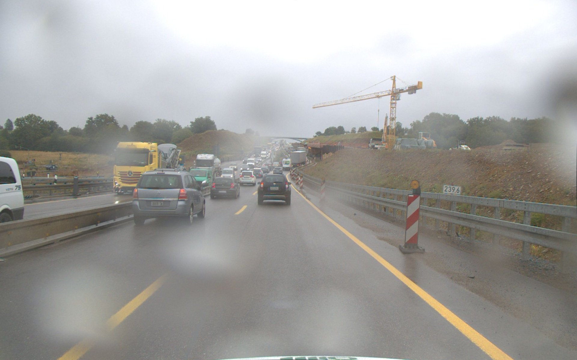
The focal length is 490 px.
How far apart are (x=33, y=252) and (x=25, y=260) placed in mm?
816

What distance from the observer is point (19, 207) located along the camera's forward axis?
1106cm

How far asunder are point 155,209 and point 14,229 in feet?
16.6

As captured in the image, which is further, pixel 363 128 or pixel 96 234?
pixel 96 234

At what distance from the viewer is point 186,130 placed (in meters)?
14.1

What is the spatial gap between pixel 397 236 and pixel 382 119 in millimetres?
2454

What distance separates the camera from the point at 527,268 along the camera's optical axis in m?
8.79

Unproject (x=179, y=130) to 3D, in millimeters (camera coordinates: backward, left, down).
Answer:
(-14001, 3269, -1275)

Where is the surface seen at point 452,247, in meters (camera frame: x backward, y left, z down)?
(-10.31, -3.39, 1.42)

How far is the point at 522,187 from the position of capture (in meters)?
23.0

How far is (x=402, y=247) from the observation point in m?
10.6

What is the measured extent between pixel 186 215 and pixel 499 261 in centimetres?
852

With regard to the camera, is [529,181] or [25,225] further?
[529,181]

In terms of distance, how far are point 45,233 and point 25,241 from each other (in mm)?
892

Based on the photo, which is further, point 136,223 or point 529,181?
point 529,181

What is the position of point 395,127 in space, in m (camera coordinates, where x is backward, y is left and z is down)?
(-10.58, -2.23, -1.04)

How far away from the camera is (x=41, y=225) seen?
33.1 ft

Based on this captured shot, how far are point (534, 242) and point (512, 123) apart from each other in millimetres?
5920

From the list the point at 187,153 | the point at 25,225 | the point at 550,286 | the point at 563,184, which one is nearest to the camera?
the point at 550,286

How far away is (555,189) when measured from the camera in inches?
798

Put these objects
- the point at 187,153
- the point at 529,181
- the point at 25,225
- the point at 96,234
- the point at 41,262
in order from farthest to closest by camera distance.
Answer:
the point at 529,181 → the point at 187,153 → the point at 96,234 → the point at 25,225 → the point at 41,262

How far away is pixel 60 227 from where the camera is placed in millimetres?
11021

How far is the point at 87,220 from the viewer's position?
12.5 metres
